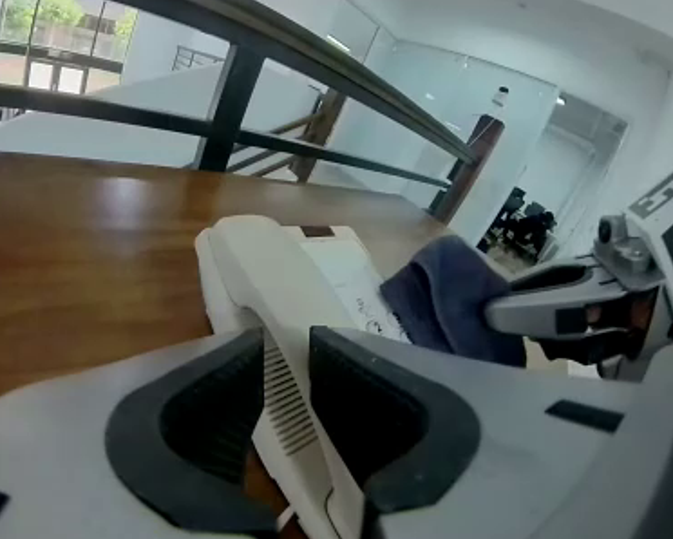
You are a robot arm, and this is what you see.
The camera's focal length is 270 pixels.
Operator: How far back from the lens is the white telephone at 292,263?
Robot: 0.15 m
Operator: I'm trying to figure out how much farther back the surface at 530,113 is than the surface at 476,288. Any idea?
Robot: 3.20 m
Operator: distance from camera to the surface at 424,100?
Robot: 4.14 m
